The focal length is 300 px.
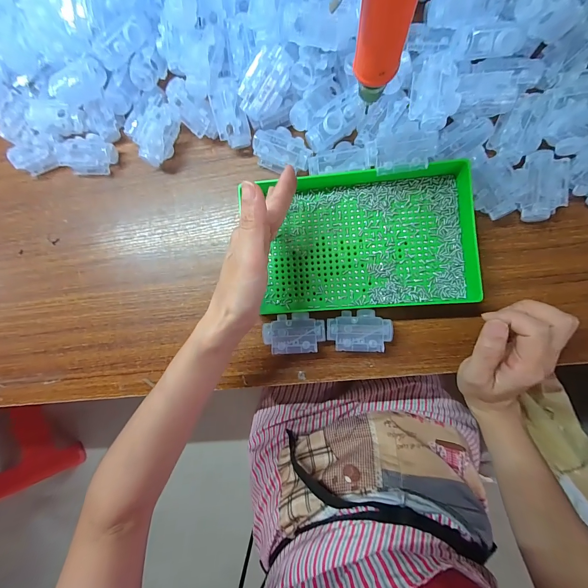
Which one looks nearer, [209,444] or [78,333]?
[78,333]

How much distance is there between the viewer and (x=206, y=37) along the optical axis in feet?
1.044

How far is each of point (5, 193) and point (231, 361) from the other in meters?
0.395

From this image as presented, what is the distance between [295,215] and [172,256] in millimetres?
165

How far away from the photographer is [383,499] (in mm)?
348

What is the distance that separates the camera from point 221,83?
338mm

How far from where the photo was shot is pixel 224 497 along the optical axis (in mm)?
1020

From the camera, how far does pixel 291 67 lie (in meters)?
0.312

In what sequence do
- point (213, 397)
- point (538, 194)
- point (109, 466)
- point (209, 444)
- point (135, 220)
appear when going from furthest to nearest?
point (213, 397) → point (209, 444) → point (135, 220) → point (538, 194) → point (109, 466)

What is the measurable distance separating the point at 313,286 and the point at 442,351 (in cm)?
16.1

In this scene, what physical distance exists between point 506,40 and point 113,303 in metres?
0.526

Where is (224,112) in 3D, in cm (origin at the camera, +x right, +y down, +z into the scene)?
(-8.0, -20.8, 34.3)

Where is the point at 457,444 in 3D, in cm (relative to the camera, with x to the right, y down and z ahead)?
(23.2, 21.4, 42.3)

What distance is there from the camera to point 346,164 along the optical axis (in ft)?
1.089

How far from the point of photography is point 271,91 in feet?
1.050

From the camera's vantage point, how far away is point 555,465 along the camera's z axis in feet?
1.338

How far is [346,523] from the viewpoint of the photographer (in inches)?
13.59

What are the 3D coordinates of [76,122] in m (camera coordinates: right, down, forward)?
(-0.275, -0.217, 0.377)

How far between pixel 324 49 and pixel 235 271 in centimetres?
26.1

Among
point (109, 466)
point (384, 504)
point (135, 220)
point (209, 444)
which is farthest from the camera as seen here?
point (209, 444)

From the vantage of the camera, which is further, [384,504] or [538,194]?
[384,504]

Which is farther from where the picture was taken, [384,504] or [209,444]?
[209,444]

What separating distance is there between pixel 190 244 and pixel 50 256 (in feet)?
0.646
